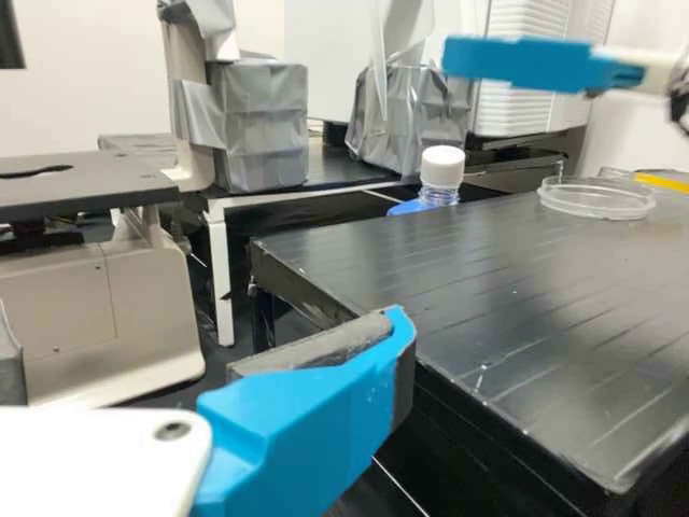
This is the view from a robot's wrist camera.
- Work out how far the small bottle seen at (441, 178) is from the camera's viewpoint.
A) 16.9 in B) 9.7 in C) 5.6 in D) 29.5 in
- A
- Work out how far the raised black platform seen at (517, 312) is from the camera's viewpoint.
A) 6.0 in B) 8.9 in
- B
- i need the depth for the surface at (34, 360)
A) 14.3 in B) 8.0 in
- A
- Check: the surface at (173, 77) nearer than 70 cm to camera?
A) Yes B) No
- A
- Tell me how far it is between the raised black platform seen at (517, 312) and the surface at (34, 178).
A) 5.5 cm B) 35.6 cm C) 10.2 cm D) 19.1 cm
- B
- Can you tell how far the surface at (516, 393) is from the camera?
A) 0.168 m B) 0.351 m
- A
